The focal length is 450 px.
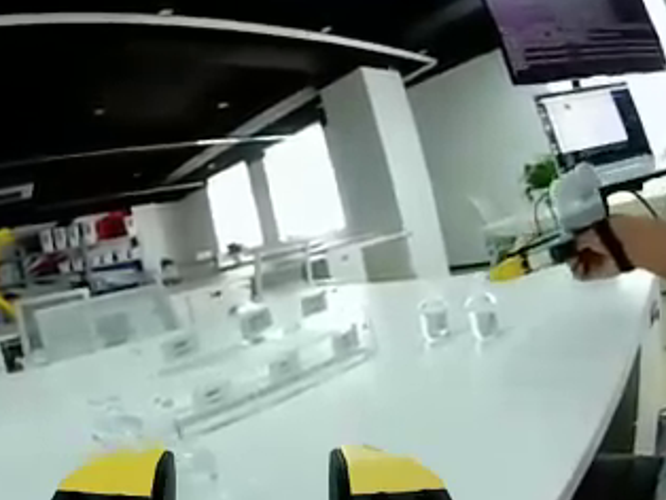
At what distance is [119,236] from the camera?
209.86 inches

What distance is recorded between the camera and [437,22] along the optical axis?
4.271 meters

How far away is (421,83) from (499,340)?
5.692 m

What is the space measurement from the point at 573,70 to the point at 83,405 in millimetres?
1306

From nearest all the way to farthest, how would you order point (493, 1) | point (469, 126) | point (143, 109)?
point (493, 1) < point (143, 109) < point (469, 126)

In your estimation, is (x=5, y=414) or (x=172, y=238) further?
(x=172, y=238)

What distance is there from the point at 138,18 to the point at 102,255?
352.6cm

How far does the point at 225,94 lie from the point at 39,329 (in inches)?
163.52

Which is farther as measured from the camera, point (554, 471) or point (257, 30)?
point (257, 30)

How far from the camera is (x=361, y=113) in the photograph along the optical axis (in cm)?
480.0

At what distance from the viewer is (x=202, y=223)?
5678 mm

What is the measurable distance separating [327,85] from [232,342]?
5089mm

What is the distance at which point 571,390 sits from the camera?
1.279 ft

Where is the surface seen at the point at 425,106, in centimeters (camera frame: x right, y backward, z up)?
(128.7, -575.0, 188.4)

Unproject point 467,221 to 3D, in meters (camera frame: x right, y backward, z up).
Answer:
(1.750, -5.623, 0.352)

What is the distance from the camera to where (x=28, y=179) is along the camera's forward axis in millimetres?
4676

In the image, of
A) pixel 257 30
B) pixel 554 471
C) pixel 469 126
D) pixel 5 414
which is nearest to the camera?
pixel 554 471

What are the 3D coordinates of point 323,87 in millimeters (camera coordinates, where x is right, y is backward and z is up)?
(-72, -5268, 1977)

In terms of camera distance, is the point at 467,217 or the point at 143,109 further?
the point at 467,217

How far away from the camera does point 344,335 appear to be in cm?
66.5

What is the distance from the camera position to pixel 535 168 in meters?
2.842

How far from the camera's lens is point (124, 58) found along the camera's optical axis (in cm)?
328.0

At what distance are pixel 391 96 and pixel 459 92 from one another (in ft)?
3.497
